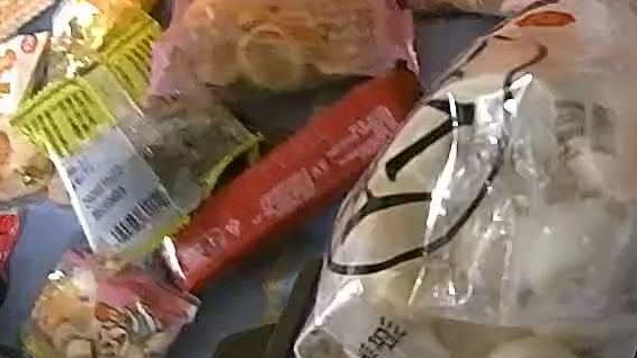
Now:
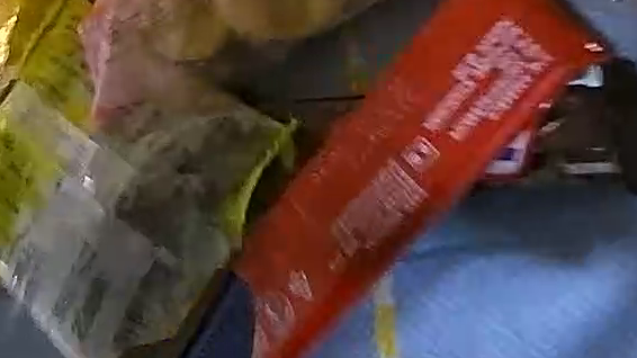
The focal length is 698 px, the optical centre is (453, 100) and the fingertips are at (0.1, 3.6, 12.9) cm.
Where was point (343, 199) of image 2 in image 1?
[271, 184]
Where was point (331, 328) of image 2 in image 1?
[243, 258]
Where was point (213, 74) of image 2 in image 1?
[222, 95]
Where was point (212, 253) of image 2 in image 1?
[191, 197]
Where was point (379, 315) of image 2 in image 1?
[277, 267]
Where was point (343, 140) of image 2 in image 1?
[281, 151]
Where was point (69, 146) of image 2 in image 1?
[124, 111]
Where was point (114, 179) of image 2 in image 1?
[146, 136]
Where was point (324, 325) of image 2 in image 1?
[240, 256]
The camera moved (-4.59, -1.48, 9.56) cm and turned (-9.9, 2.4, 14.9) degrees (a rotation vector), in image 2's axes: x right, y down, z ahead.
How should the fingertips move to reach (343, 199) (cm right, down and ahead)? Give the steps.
Match in image 1: (271, 184)
Lens distortion: small
Without the rotation = (271, 184) rotated by (9.9, -2.4, -14.9) degrees = (254, 112)
Disparity in x = 254 − 343 = -89 px
Pixels from centre = 254 − 453 = -199 px
Depth = (focal length × move right − pixels from centre × move ahead) ÷ disparity = (698 × (-4.59) − (-199) × 9.56) ÷ (-89) = (-3203.82 − (-1902.44)) ÷ (-89) = -1301.38 ÷ (-89) = 14.6 cm
Right of the camera = (x − centre x) × depth ÷ focal length = (343 − 453) × 14.6 ÷ 698 = -2.3 cm
Down from the camera = (y − centre y) × depth ÷ focal length = (199 − 100) × 14.6 ÷ 698 = 2.1 cm
From the fingertips = (right, down, depth) − fingertips = (-2.3, 2.1, 14.6) − (0.1, 3.6, 12.9) = (-2.4, -1.5, 1.7) cm
Would closing now pinch that exact spot? no
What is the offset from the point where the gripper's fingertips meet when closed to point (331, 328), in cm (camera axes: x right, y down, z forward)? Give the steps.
Match in image 1: (243, 258)
Lens distortion: large, but it mostly cancels out here
Without the rotation = (243, 258) rotated by (9.9, -2.4, -14.9) degrees = (249, 188)
Disparity in y = 188 − 328 = -140 px
Pixels from centre = 188 − 100 = 88 px
Depth = (focal length × move down − pixels from centre × move ahead) ÷ disparity = (698 × (-1.48) − 88 × 9.56) ÷ (-140) = (-1033.04 − 841.28) ÷ (-140) = -1874.32 ÷ (-140) = 13.4 cm
Right of the camera ≈ -2.5 cm
Down from the camera ≈ 4.6 cm
From the fingertips = (right, down, depth) − fingertips = (-2.5, 4.6, 13.4) − (0.1, 3.6, 12.9) = (-2.6, 1.0, 0.5) cm
Would closing now pinch that exact spot? maybe
